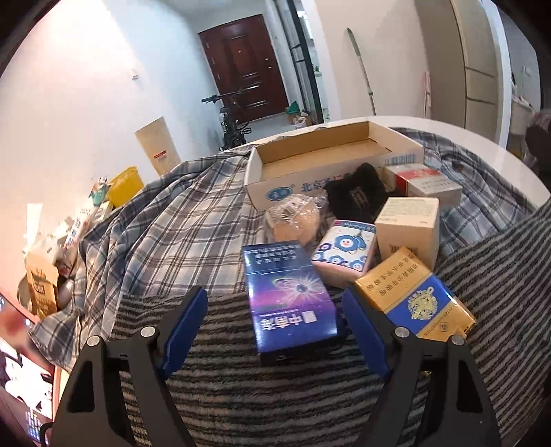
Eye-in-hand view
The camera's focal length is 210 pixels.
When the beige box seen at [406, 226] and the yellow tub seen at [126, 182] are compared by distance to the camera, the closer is the beige box.
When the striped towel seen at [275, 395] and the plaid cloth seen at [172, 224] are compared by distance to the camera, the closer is the striped towel.
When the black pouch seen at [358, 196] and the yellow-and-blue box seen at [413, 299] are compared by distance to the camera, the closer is the yellow-and-blue box.
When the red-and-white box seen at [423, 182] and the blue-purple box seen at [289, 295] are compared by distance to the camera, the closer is the blue-purple box.
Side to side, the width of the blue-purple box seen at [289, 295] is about 4.8cm.
